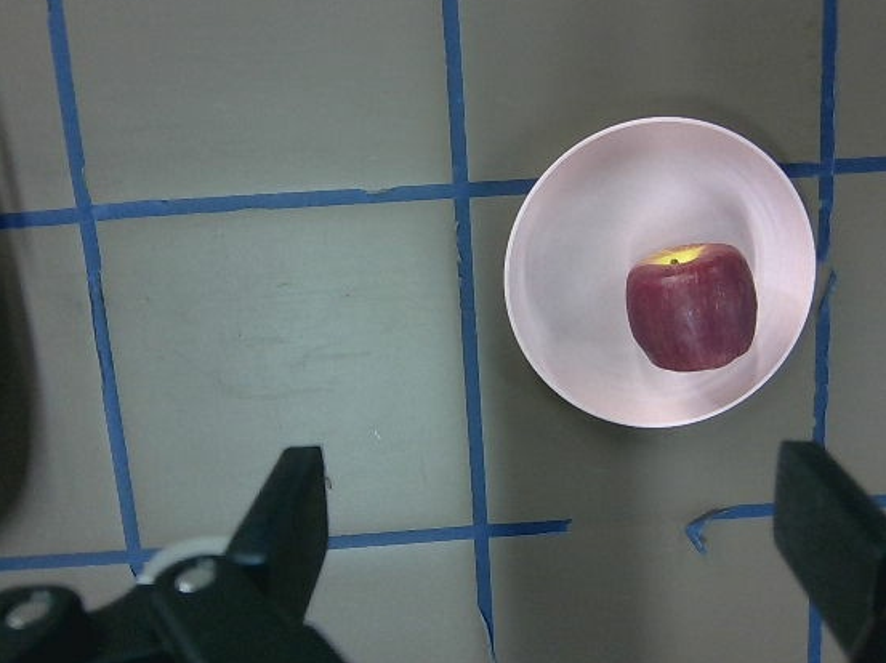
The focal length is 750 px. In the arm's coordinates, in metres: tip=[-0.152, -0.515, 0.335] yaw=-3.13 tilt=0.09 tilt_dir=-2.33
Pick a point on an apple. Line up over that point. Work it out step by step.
Apple: at (691, 306)
Where the gripper would land: (494, 266)
Offset right in the picture ≈ 0.107 m
Offset up in the picture ≈ -0.016 m
Picture right, in the arm's axes = (cos(yaw), sin(yaw)) = (cos(-3.13), sin(-3.13)) = (-1.000, -0.012)
Picture up, in the arm's axes = (-sin(yaw), cos(yaw)) = (0.012, -1.000)
Move = offset right × picture right + offset up × picture up = 0.107 × (-1.000, -0.012) + (-0.016) × (0.012, -1.000) = (-0.107, 0.015) m
Goal = tip + move = (-0.152, -0.515) + (-0.107, 0.015) = (-0.259, -0.500) m
Length of the move = √((-0.107)² + 0.015²) = 0.108 m
Already lined up (within 0.02 m)? 0.108 ≥ 0.02, so no
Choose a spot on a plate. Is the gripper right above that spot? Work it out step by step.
Plate: at (563, 316)
Where the gripper would land: (494, 266)
Offset right in the picture ≈ 0.044 m
Offset up in the picture ≈ -0.034 m
Picture right, in the arm's axes = (cos(yaw), sin(yaw)) = (cos(-3.13), sin(-3.13)) = (-1.000, -0.012)
Picture up, in the arm's axes = (-sin(yaw), cos(yaw)) = (0.012, -1.000)
Move = offset right × picture right + offset up × picture up = 0.044 × (-1.000, -0.012) + (-0.034) × (0.012, -1.000) = (-0.044, 0.033) m
Goal = tip + move = (-0.152, -0.515) + (-0.044, 0.033) = (-0.196, -0.482) m
Length of the move = √((-0.044)² + 0.033²) = 0.055 m
Lined up (within 0.02 m)? 0.055 ≥ 0.02, so no
